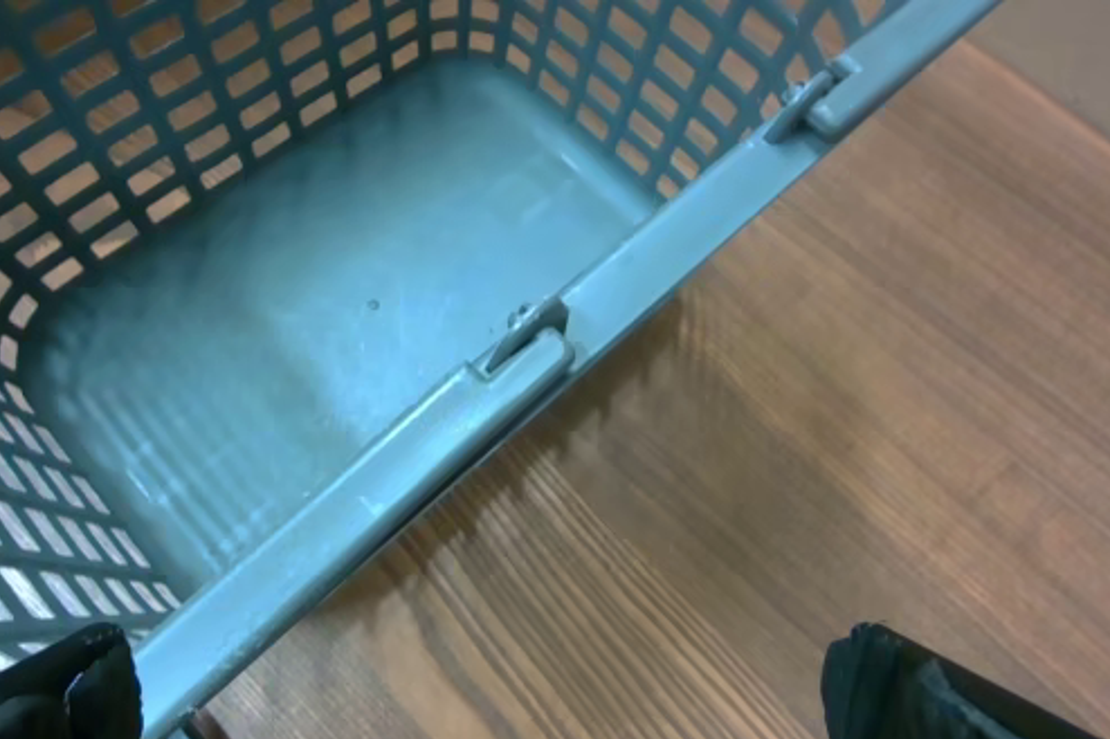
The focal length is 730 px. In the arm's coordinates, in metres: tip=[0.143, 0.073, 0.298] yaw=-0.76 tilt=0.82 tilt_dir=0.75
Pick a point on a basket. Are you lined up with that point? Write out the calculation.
Basket: pixel (333, 338)
Spot straight below the gripper: (449, 681)
Gap right in the image ≈ -0.077 m
Gap up in the image ≈ 0.196 m
Image right, in the arm's axes = (cos(yaw), sin(yaw)) = (cos(-0.76), sin(-0.76)) = (0.725, -0.689)
Image up, in the arm's axes = (-sin(yaw), cos(yaw)) = (0.689, 0.725)
Move = gap right · image right + gap up · image up = -0.077 · (0.725, -0.689) + 0.196 · (0.689, 0.725) = (0.079, 0.195) m
Goal = tip + move = (0.143, 0.073) + (0.079, 0.195) = (0.222, 0.268) m
Distance to move = √(0.079² + 0.195²) = 0.210 m
Lined up (within 0.02 m)? 0.210 ≥ 0.02, so no
